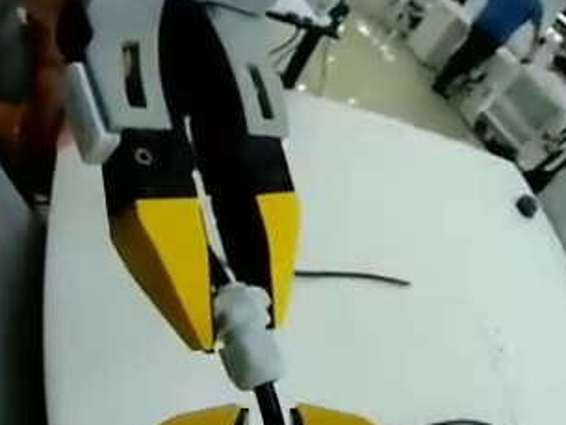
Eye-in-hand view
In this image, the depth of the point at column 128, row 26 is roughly 0.113 metres.
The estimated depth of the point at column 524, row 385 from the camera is 0.506 metres.
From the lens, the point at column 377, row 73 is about 3.075 metres away.
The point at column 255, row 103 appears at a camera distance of 0.148 metres.
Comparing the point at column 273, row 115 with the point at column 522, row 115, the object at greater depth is the point at column 522, row 115.
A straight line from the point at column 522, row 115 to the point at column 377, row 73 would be 1.258 metres long.
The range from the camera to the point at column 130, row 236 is 0.107 metres.
